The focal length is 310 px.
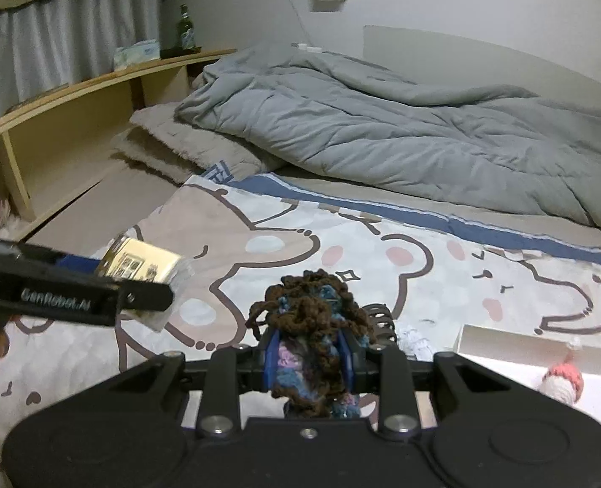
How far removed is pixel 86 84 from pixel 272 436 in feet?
3.133

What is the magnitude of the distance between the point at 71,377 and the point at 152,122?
2.198 ft

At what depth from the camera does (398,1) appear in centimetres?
85.6

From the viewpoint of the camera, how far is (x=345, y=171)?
71.7 centimetres

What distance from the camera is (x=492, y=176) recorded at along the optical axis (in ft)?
2.009

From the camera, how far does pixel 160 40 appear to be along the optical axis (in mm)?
1160

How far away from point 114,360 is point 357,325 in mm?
350

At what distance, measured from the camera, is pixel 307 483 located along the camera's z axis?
40 mm

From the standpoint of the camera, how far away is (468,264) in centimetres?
44.9

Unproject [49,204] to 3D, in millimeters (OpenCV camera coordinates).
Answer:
(-692, -116, 656)

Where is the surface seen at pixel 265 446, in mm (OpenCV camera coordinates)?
(-7, 37, 49)

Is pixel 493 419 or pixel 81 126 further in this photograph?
pixel 81 126

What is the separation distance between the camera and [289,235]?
53.4cm

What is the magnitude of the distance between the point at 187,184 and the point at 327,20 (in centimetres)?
88.9

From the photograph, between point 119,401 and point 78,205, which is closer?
point 119,401

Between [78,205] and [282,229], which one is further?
[78,205]

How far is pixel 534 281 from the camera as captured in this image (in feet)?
1.313

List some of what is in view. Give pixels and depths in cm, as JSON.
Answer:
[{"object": "wooden shelf", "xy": [93, 86], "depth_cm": 65.7}, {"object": "white box", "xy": [540, 345], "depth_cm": 27.2}, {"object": "green bottle", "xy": [185, 27], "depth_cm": 107.0}, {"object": "tissue box", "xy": [136, 53], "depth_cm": 85.6}]
